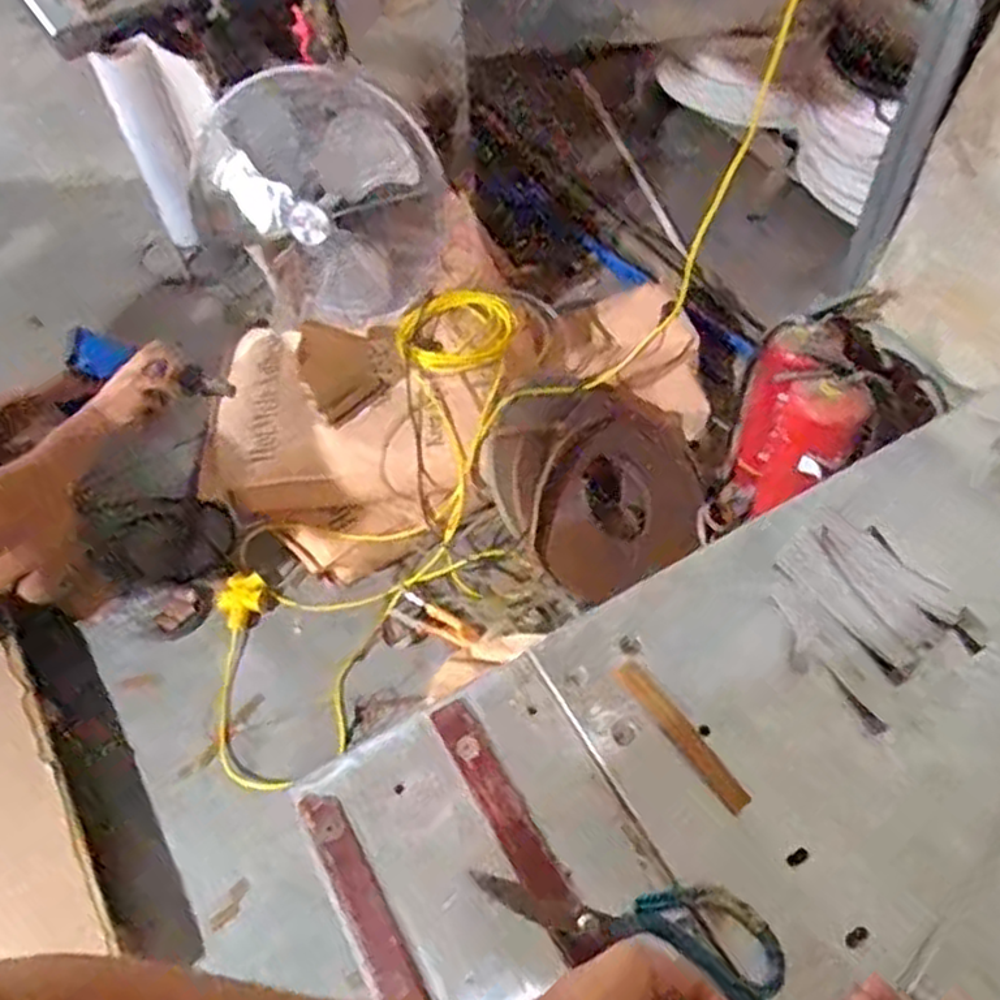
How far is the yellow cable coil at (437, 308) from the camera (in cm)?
175.2
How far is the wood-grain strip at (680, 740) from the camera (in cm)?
68.1
